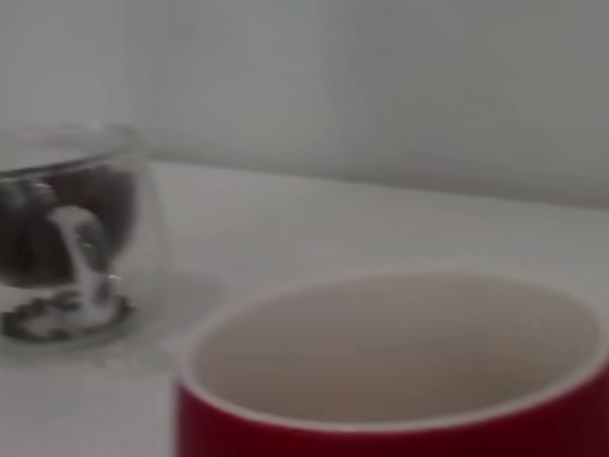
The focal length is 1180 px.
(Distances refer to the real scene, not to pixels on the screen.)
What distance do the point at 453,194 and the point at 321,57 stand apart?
0.398 ft

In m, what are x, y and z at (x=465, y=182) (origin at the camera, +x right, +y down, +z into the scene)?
(0.090, -0.026, 0.659)

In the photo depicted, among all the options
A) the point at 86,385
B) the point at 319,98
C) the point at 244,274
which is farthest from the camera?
the point at 319,98

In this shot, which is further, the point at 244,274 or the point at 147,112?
the point at 147,112

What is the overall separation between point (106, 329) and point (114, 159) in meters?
0.069

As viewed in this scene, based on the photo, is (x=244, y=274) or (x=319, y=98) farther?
(x=319, y=98)

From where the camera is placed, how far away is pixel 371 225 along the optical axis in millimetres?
608

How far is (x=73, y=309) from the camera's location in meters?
0.458

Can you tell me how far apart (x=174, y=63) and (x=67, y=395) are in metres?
0.376

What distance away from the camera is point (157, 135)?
80.9 centimetres

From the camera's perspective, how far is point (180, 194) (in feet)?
2.352

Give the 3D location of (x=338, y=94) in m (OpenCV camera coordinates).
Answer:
(0.020, -0.080, 0.701)

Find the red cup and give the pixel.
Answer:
(420, 456)

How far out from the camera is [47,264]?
45.4 centimetres

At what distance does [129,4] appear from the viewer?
30.99 inches

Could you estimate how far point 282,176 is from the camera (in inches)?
28.88

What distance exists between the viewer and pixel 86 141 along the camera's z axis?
1.681ft

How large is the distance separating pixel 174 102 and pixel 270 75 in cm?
9.0
